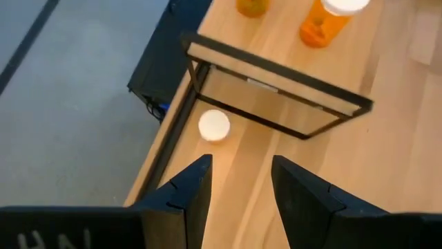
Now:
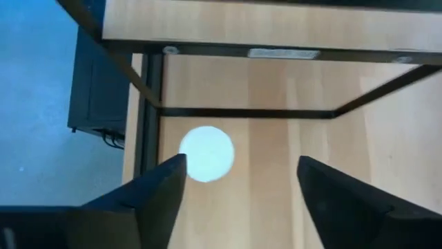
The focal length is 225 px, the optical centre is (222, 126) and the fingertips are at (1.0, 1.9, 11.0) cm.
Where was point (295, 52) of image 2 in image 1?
[267, 86]
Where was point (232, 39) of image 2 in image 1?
[241, 72]
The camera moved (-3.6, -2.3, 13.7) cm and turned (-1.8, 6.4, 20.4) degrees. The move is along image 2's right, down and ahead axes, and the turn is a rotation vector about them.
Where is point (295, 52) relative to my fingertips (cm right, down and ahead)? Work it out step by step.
Same point in image 1: (267, 86)
Lens distortion: small
Corrected for the turn = (267, 86) rotated by (1.8, -6.4, -20.4) degrees = (224, 71)
Shift in x = 224 - 295 = -71 px
Pixels from centre = 224 - 222 = 2 px
Depth = (focal length * move right - pixels from centre * move ahead) / shift = (225 * (-3.6) - 2 * 13.7) / (-71) = (-810 - 27.4) / (-71) = -837.4 / (-71) = 11.8 cm
Right of the camera = (x - centre x) * depth / focal length = (295 - 222) * 11.8 / 225 = 3.8 cm
Down from the camera = (y - centre y) * depth / focal length = (52 - 126) * 11.8 / 225 = -3.9 cm
Offset = (right, down, depth) - fingertips = (3.8, -3.9, 11.8) - (1.0, 1.9, 11.0) = (2.8, -5.8, 0.8) cm
Between the fingers? no
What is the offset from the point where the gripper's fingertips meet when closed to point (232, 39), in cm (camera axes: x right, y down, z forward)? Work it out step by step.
Same point in image 1: (241, 72)
Lens distortion: small
Corrected for the turn = (241, 72) rotated by (1.8, -6.4, -20.4) degrees = (195, 66)
Shift in x = 195 - 232 = -37 px
Pixels from centre = 195 - 222 = -27 px
Depth = (focal length * move right - pixels from centre * move ahead) / shift = (225 * (-3.6) - (-27) * 13.7) / (-37) = (-810 - (-369.9)) / (-37) = -440.1 / (-37) = 11.9 cm
Right of the camera = (x - centre x) * depth / focal length = (232 - 222) * 11.9 / 225 = 0.5 cm
Down from the camera = (y - centre y) * depth / focal length = (39 - 126) * 11.9 / 225 = -4.6 cm
Offset = (right, down, depth) - fingertips = (0.5, -4.6, 11.9) - (1.0, 1.9, 11.0) = (-0.5, -6.5, 0.9) cm
Between the fingers? no
